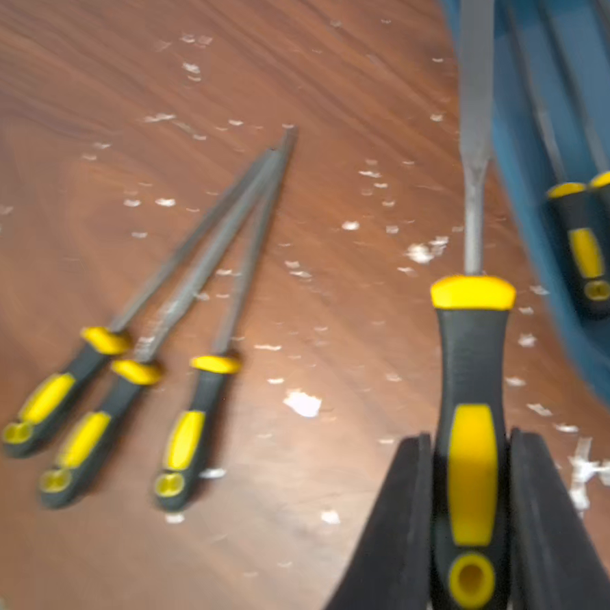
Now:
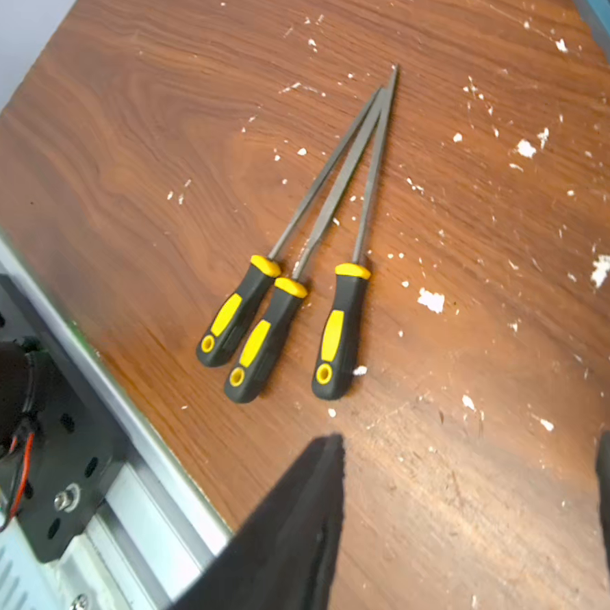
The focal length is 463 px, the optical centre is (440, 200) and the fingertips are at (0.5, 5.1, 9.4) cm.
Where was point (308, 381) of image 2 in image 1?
[147, 483]
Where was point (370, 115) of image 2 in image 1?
[256, 179]
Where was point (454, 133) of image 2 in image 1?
[347, 220]
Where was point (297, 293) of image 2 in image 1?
[146, 380]
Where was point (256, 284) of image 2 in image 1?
[93, 363]
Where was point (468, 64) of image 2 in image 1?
[371, 145]
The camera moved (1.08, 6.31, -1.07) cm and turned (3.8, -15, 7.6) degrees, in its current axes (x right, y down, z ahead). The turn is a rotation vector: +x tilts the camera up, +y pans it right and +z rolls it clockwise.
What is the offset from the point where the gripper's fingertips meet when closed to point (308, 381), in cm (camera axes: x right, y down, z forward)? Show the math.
Match in image 1: (147, 483)
Lens distortion: small
Corrected for the turn = (147, 483) rotated by (-3.8, 15, -7.6) degrees = (324, 519)
Disparity in y = 519 − 381 = 138 px
Pixels from centre = 519 − 200 = 319 px
Depth = (focal length × move down − pixels from centre × move ahead) / disparity = (463 × 6.31 − 319 × (-1.07)) / 138 = (2921.53 − (-341.33)) / 138 = 3262.86 / 138 = 23.6 cm
Right of the camera ≈ -6.8 cm
Down from the camera ≈ 8.6 cm
From the fingertips = (right, down, depth) − fingertips = (-6.8, 8.6, 23.6) − (0.5, 5.1, 9.4) = (-7.3, 3.5, 14.2) cm
Is that point where the fingertips would close? no
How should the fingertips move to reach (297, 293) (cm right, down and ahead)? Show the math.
Match in image 1: (146, 380)
Lens distortion: small
Corrected for the turn = (146, 380) rotated by (-3.8, 15, -7.6) degrees = (314, 421)
Disparity in y = 421 − 293 = 128 px
Pixels from centre = 421 − 200 = 221 px
Depth = (focal length × move down − pixels from centre × move ahead) / disparity = (463 × 6.31 − 221 × (-1.07)) / 128 = (2921.53 − (-236.47)) / 128 = 3158 / 128 = 24.7 cm
Right of the camera ≈ -7.7 cm
Down from the camera ≈ 4.6 cm
From the fingertips = (right, down, depth) − fingertips = (-7.7, 4.6, 24.7) − (0.5, 5.1, 9.4) = (-8.2, -0.5, 15.3) cm
Is that point where the fingertips would close? no
